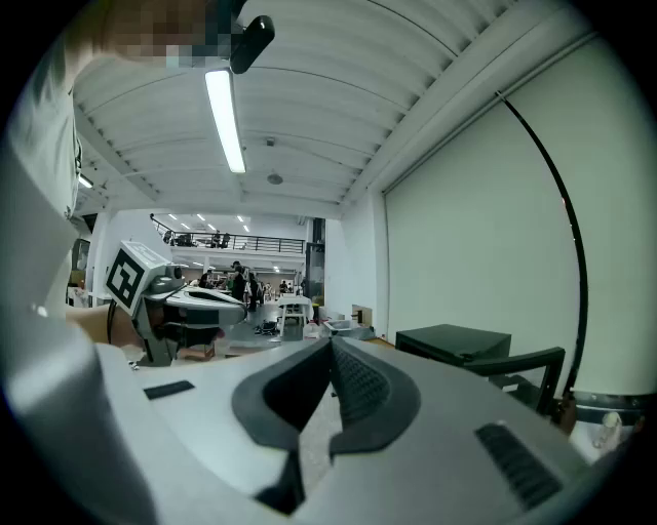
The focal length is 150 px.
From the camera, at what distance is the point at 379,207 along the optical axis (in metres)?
2.108

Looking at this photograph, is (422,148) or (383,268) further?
(383,268)

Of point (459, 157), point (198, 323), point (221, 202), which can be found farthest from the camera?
point (221, 202)

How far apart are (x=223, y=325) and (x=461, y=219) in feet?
5.162

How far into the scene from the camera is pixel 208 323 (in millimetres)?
157

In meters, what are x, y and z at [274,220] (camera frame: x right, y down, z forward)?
(-2.378, -1.708, 6.119)

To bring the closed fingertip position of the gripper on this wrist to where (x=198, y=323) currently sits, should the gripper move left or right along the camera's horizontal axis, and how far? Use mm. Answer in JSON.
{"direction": "left", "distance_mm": 157}

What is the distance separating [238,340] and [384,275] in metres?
2.692

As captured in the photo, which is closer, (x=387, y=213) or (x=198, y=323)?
(x=198, y=323)

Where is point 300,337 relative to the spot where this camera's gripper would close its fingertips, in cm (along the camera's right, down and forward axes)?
(-61.5, 145.0, 274.4)

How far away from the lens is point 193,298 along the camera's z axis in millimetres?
158

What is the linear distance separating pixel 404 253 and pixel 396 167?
41.92 inches

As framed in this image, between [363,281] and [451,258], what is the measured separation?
1220 millimetres

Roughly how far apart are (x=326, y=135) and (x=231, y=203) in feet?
6.853

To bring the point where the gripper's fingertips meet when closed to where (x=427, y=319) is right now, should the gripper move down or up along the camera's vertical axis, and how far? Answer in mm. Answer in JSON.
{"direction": "down", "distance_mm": 501}

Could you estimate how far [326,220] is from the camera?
14.315 ft

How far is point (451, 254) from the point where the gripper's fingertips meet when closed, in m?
1.470

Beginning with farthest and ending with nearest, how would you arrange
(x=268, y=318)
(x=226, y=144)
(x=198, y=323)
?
(x=268, y=318) → (x=226, y=144) → (x=198, y=323)

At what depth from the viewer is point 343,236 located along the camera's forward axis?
10.216 feet

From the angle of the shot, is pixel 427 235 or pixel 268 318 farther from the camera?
pixel 268 318

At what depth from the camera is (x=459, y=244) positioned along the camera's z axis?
1.073 meters

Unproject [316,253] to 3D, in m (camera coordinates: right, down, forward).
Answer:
(-0.520, -0.281, 5.303)

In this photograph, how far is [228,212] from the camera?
274.8cm

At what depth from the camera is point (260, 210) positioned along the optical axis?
2784 mm

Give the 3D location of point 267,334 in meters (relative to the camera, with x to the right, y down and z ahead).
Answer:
(-1.312, 1.489, 2.859)

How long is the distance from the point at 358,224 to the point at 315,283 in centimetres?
313.1

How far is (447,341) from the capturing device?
48.3cm
